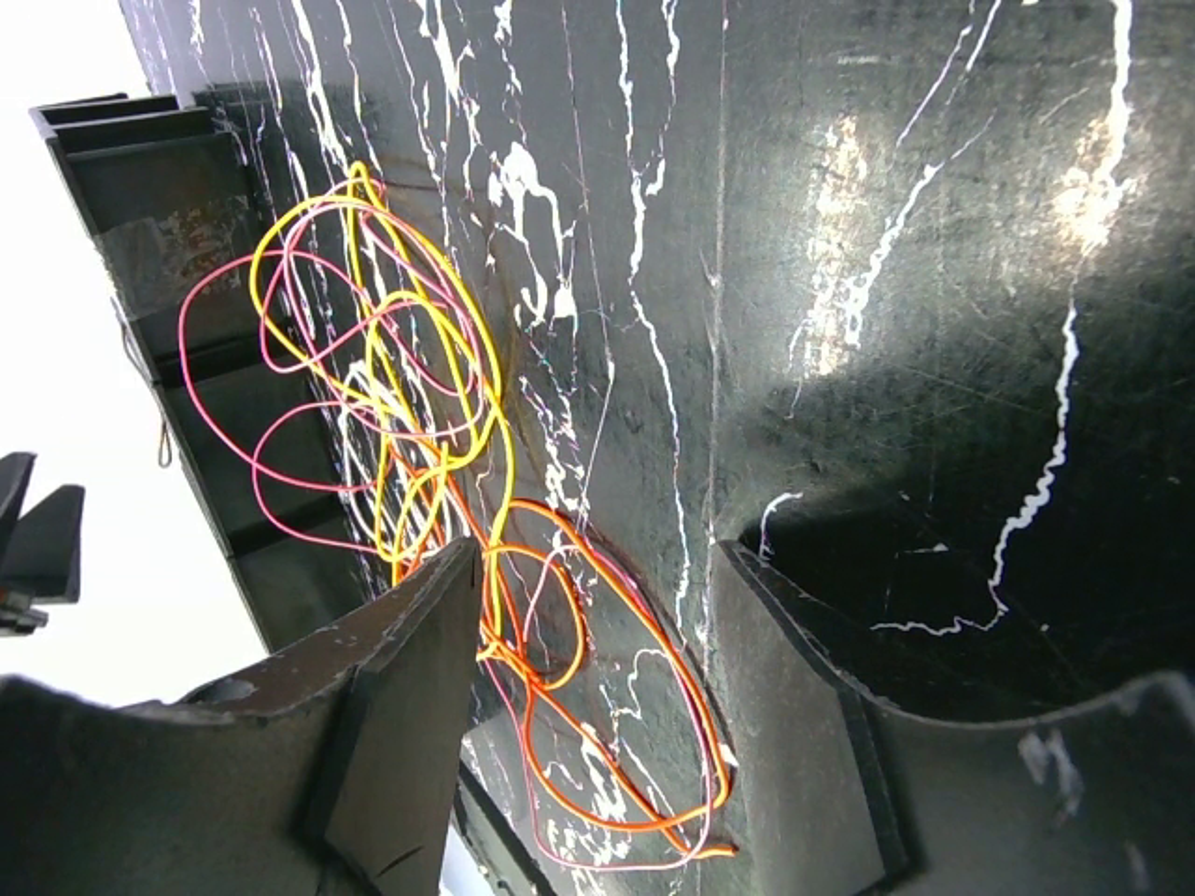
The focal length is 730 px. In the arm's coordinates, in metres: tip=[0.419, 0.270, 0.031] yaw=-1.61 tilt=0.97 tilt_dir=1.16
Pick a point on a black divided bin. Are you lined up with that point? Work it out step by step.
Black divided bin: pixel (155, 178)
Where the gripper would land, going straight down: (677, 512)
Error right in the image ≈ -0.330 m
Error up in the image ≈ 0.024 m
Image right, in the arm's axes = (cos(yaw), sin(yaw)) = (cos(-1.61), sin(-1.61)) = (-0.039, -0.999)
Image up, in the arm's axes = (-sin(yaw), cos(yaw)) = (0.999, -0.039)
Move = error right × image right + error up × image up = -0.330 × (-0.039, -0.999) + 0.024 × (0.999, -0.039) = (0.037, 0.329) m
Target = tip + move = (0.419, 0.270) + (0.037, 0.329) = (0.456, 0.599) m
Length of the move = √(0.037² + 0.329²) = 0.331 m
Lined up (within 0.02 m)? 0.331 ≥ 0.02, so no
